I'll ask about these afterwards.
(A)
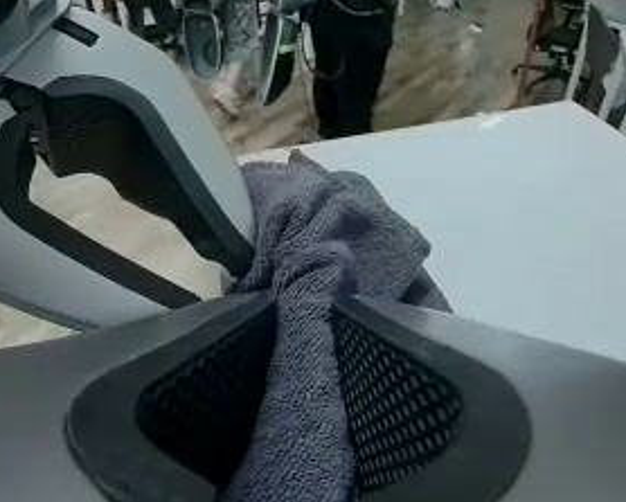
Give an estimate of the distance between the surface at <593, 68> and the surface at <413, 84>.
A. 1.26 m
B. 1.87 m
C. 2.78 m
A
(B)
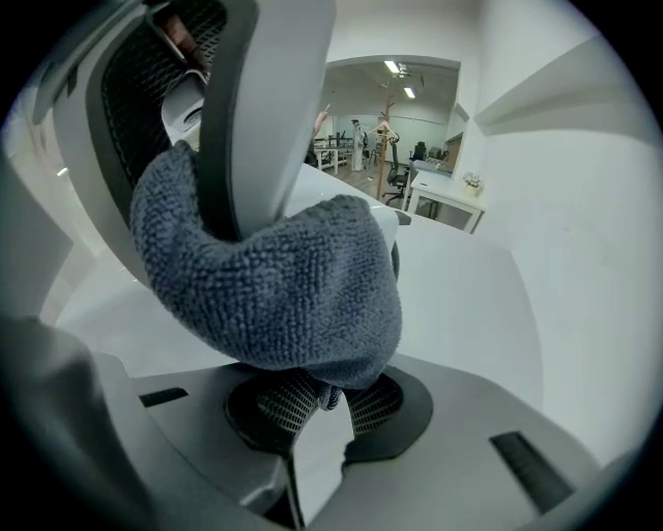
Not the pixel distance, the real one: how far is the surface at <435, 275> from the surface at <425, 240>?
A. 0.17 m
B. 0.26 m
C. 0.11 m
A
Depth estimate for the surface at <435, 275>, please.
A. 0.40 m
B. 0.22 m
A
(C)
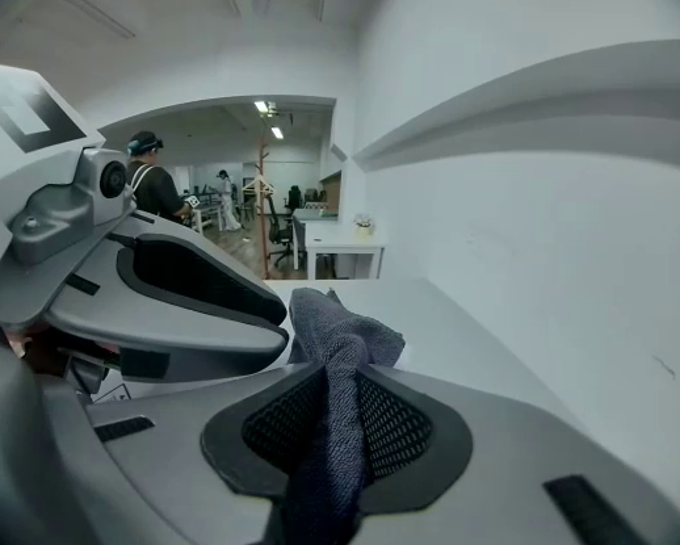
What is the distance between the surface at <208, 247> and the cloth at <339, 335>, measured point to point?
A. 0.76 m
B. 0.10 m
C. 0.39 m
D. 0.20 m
B
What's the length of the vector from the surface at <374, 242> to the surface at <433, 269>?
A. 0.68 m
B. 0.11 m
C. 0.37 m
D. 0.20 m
A
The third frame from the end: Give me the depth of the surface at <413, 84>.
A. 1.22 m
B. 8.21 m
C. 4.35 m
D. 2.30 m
D
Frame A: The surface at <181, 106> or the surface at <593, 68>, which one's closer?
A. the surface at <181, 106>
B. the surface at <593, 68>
A
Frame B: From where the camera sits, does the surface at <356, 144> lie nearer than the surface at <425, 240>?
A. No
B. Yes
A
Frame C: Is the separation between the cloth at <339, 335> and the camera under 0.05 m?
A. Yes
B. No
B
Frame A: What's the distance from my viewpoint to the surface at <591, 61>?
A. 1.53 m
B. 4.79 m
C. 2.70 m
A
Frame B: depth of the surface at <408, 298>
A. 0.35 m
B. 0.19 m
A
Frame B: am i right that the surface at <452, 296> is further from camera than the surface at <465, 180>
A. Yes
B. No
B
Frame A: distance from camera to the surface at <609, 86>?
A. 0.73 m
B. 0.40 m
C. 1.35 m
C
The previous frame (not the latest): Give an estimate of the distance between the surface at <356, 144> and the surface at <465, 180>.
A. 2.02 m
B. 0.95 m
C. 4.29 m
C
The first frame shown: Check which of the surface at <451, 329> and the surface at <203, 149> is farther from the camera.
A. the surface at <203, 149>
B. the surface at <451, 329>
A
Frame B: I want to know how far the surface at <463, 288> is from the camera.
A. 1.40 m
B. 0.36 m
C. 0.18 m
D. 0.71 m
B
